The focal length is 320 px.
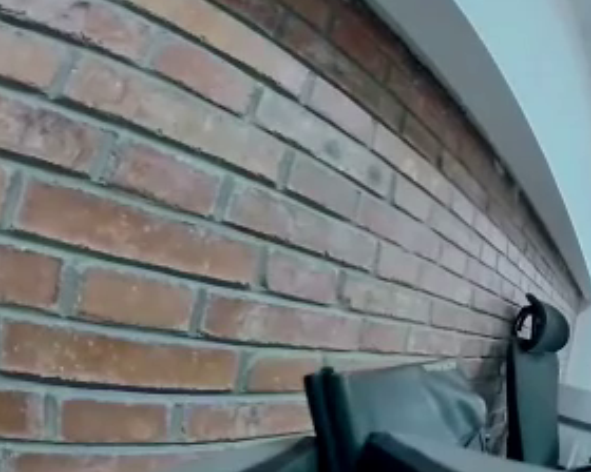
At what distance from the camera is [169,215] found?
0.302 m

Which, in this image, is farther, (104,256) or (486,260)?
(486,260)

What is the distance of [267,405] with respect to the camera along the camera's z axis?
0.350 metres

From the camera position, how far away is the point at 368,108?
0.458m

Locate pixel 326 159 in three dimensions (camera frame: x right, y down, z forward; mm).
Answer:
(38, -100, 412)

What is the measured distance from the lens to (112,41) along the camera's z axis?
27.0cm

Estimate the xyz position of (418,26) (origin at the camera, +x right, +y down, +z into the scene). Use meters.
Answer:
(0.172, -0.321, 0.422)

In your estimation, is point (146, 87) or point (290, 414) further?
point (290, 414)

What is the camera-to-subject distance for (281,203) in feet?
1.224

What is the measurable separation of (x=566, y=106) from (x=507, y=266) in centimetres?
47.3

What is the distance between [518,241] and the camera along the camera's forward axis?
2.765ft

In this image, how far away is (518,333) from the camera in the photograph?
0.833 metres

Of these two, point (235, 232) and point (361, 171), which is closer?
point (235, 232)

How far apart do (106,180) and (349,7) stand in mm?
412

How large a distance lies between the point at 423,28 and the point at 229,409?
0.579 m

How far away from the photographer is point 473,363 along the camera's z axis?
2.212 feet

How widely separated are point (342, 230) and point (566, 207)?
0.800 meters

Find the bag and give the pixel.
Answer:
(412, 397)
